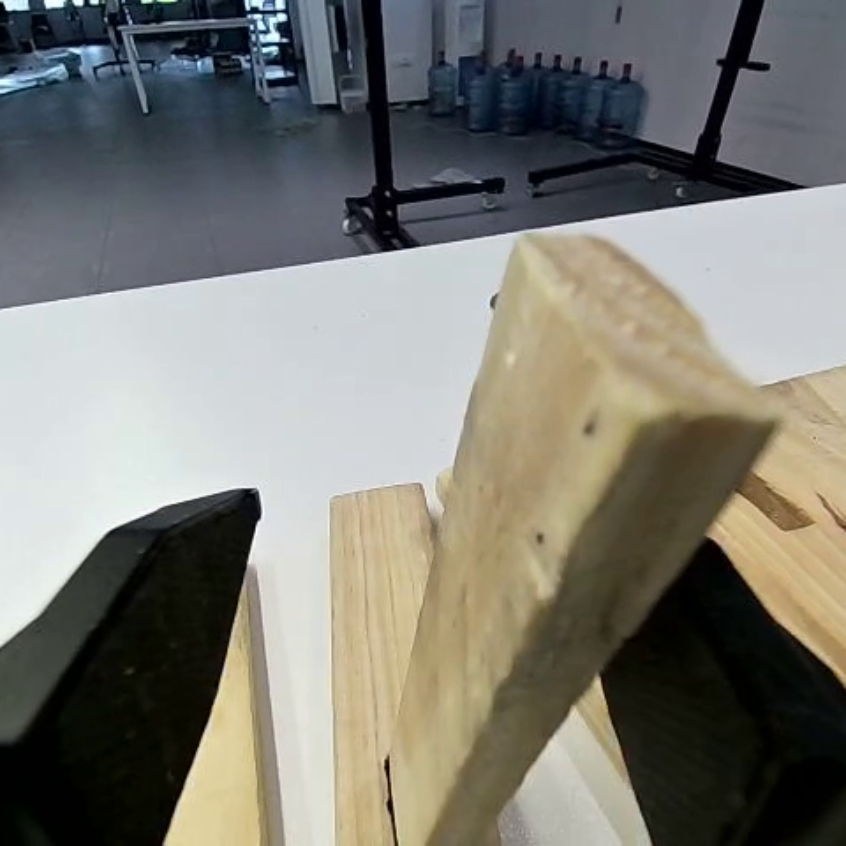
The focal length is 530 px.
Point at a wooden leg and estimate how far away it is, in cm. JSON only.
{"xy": [610, 436], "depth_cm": 4.5}
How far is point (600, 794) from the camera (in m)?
0.141
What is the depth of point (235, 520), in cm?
8.9
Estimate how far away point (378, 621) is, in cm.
16.0
